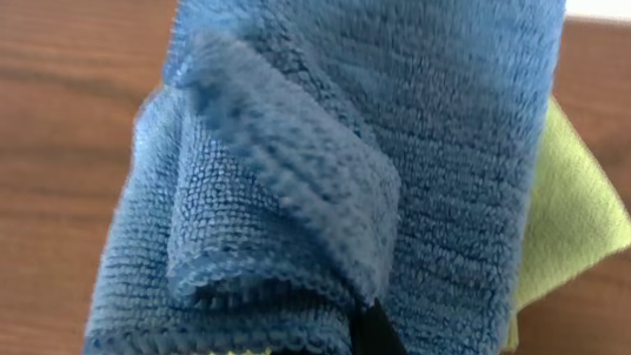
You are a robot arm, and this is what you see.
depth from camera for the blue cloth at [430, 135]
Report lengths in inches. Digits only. 4.7
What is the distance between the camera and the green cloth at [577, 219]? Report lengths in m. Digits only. 0.124
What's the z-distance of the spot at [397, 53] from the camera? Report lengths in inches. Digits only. 4.9
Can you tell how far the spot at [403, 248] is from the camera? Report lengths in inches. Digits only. 4.5
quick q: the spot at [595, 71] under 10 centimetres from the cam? No
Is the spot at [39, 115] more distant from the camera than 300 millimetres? No
